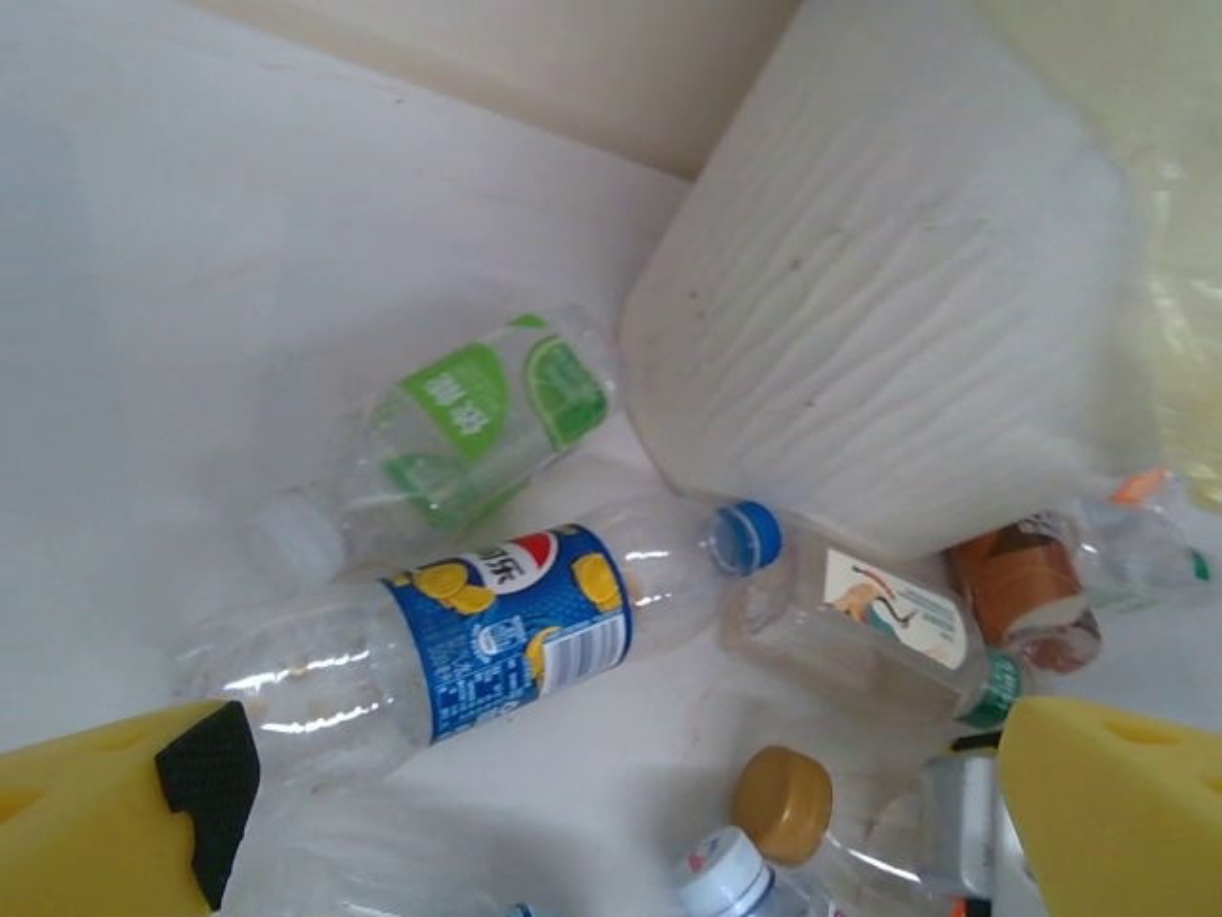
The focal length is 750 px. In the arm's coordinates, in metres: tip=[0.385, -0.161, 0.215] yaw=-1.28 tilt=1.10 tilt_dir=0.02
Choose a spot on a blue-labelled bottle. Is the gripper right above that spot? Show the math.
Blue-labelled bottle: at (506, 631)
Spot straight below the gripper: (348, 868)
Error right in the picture ≈ 0.026 m
Error up in the picture ≈ 0.062 m
Picture right, in the arm's axes = (cos(yaw), sin(yaw)) = (cos(-1.28), sin(-1.28)) = (0.287, -0.958)
Picture up, in the arm's axes = (-sin(yaw), cos(yaw)) = (0.958, 0.287)
Move = error right * picture right + error up * picture up = 0.026 * (0.287, -0.958) + 0.062 * (0.958, 0.287) = (0.067, -0.007) m
Target = tip + move = (0.385, -0.161) + (0.067, -0.007) = (0.452, -0.168) m
Length of the move = sqrt(0.067^2 + (-0.007)^2) = 0.067 m
Lined up (within 0.02 m)? 0.067 >= 0.02, so no
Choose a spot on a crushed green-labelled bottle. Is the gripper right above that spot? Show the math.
Crushed green-labelled bottle: at (478, 411)
Spot straight below the gripper: (348, 868)
Error right in the picture ≈ 0.009 m
Error up in the picture ≈ 0.141 m
Picture right, in the arm's axes = (cos(yaw), sin(yaw)) = (cos(-1.28), sin(-1.28)) = (0.287, -0.958)
Picture up, in the arm's axes = (-sin(yaw), cos(yaw)) = (0.958, 0.287)
Move = error right * picture right + error up * picture up = 0.009 * (0.287, -0.958) + 0.141 * (0.958, 0.287) = (0.138, 0.032) m
Target = tip + move = (0.385, -0.161) + (0.138, 0.032) = (0.523, -0.129) m
Length of the move = sqrt(0.138^2 + 0.032^2) = 0.142 m
Lined up (within 0.02 m)? 0.142 >= 0.02, so no
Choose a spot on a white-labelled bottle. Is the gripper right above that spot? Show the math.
White-labelled bottle: at (869, 612)
Spot straight below the gripper: (348, 868)
Error right in the picture ≈ 0.181 m
Error up in the picture ≈ 0.094 m
Picture right, in the arm's axes = (cos(yaw), sin(yaw)) = (cos(-1.28), sin(-1.28)) = (0.287, -0.958)
Picture up, in the arm's axes = (-sin(yaw), cos(yaw)) = (0.958, 0.287)
Move = error right * picture right + error up * picture up = 0.181 * (0.287, -0.958) + 0.094 * (0.958, 0.287) = (0.142, -0.146) m
Target = tip + move = (0.385, -0.161) + (0.142, -0.146) = (0.527, -0.307) m
Length of the move = sqrt(0.142^2 + (-0.146)^2) = 0.204 m
Lined up (within 0.02 m)? 0.204 >= 0.02, so no
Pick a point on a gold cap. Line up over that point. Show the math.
Gold cap: at (783, 803)
Spot straight below the gripper: (348, 868)
Error right in the picture ≈ 0.149 m
Error up in the picture ≈ 0.024 m
Picture right, in the arm's axes = (cos(yaw), sin(yaw)) = (cos(-1.28), sin(-1.28)) = (0.287, -0.958)
Picture up, in the arm's axes = (-sin(yaw), cos(yaw)) = (0.958, 0.287)
Move = error right * picture right + error up * picture up = 0.149 * (0.287, -0.958) + 0.024 * (0.958, 0.287) = (0.066, -0.136) m
Target = tip + move = (0.385, -0.161) + (0.066, -0.136) = (0.451, -0.297) m
Length of the move = sqrt(0.066^2 + (-0.136)^2) = 0.151 m
Lined up to begin with (within 0.02 m)? 0.151 >= 0.02, so no
